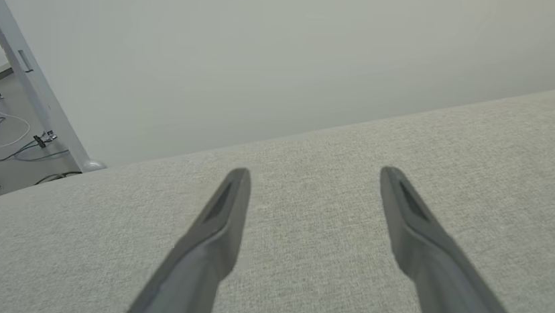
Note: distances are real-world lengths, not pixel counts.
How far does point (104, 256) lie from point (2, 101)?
97.24 inches

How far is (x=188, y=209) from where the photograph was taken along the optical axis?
0.865 ft

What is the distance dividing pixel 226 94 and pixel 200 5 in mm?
142

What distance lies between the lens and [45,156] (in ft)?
4.33

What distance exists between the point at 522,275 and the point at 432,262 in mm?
138

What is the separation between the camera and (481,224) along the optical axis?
194 millimetres

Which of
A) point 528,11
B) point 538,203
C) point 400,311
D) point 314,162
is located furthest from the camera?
point 528,11

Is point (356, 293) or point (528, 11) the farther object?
point (528, 11)

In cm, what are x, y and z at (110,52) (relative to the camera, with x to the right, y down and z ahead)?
(-26.1, -16.4, 52.9)

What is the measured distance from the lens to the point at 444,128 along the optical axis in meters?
0.30

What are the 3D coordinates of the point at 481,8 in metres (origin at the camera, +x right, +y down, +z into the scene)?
(0.323, -0.235, 0.487)

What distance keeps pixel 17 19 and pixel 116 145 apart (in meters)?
0.24

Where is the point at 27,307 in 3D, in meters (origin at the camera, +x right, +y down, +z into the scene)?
(-0.156, 0.095, 0.210)

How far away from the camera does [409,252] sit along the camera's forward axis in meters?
0.08

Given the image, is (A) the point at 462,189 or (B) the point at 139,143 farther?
(B) the point at 139,143

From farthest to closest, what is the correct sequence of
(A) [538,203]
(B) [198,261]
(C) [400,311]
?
(A) [538,203] → (C) [400,311] → (B) [198,261]

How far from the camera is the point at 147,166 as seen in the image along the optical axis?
360 millimetres

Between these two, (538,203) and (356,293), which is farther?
(538,203)

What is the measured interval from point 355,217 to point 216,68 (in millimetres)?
402

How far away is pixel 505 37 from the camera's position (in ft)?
1.68

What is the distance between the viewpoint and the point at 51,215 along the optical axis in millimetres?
299

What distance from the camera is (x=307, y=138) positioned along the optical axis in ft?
1.12

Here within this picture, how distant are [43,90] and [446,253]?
0.67 meters
